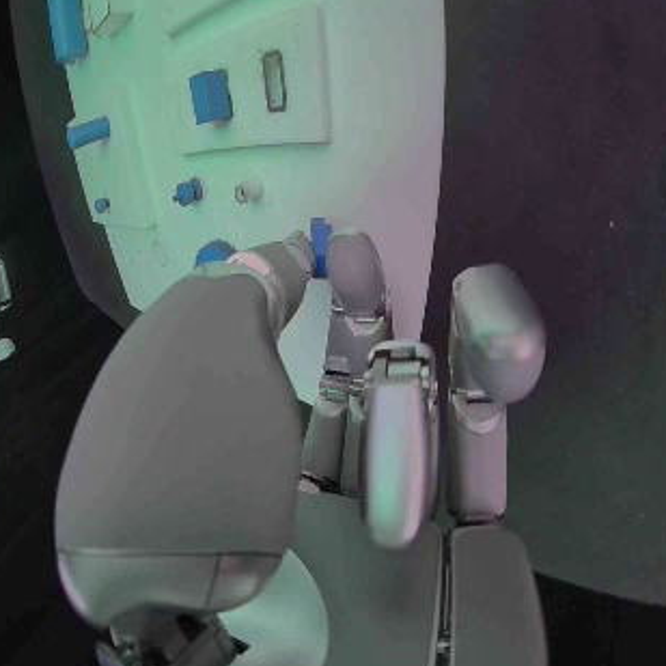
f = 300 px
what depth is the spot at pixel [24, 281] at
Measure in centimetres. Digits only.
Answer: 61.1
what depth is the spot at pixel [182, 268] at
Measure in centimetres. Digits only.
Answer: 25.2
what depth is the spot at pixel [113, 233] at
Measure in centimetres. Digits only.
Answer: 30.1
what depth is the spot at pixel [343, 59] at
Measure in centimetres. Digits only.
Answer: 10.7
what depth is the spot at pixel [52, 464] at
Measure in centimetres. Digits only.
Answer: 53.0
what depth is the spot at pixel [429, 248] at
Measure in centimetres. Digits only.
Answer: 13.5
